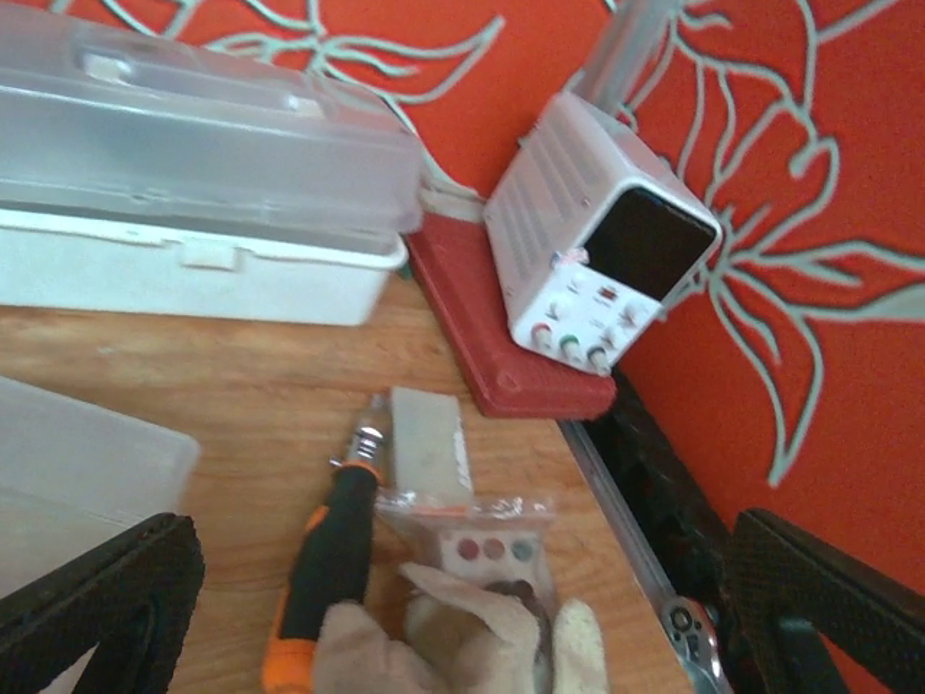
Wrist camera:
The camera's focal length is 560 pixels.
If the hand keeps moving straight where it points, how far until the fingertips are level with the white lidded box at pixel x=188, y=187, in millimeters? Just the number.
251

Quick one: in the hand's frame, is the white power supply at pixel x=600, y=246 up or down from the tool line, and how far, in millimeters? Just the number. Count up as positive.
-37

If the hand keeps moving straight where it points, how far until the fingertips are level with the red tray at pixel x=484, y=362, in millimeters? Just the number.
291

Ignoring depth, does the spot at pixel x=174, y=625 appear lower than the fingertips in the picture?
yes

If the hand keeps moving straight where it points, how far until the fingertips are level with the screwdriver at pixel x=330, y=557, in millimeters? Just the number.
115

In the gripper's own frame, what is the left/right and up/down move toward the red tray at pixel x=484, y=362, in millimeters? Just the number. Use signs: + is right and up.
[13, -125]

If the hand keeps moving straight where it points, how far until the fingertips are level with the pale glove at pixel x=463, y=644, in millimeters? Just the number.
68

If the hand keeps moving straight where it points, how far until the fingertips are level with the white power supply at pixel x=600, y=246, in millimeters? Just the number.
290

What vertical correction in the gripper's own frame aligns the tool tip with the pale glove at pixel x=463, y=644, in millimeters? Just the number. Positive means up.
-125

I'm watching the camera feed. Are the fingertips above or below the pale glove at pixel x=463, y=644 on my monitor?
above

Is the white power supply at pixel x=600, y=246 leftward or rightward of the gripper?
right

